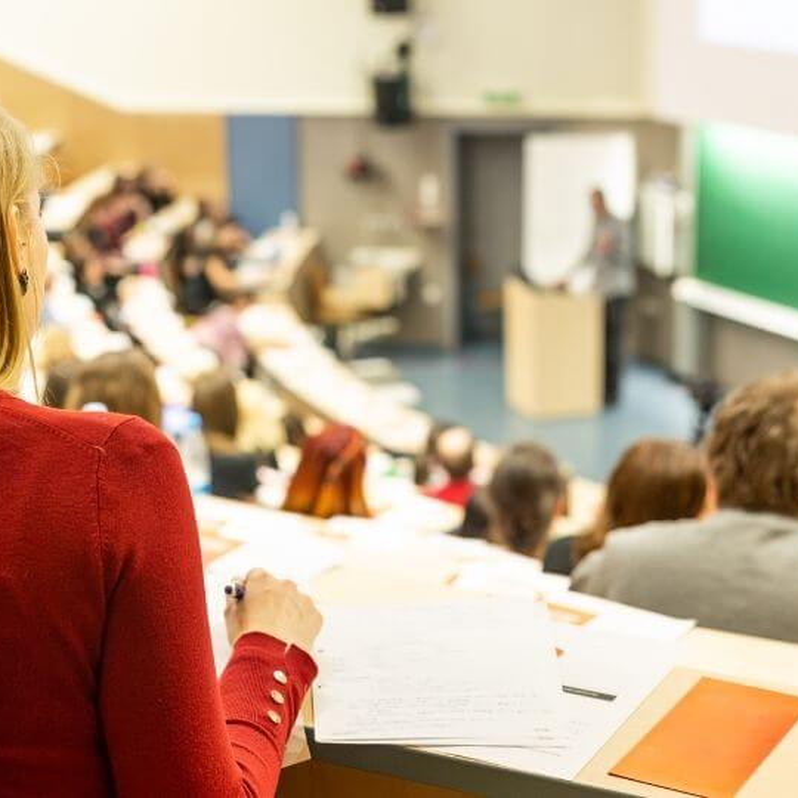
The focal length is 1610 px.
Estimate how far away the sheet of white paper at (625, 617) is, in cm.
195.7
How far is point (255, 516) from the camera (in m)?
2.47
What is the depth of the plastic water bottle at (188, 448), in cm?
453.5
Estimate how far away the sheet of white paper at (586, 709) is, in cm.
169.6
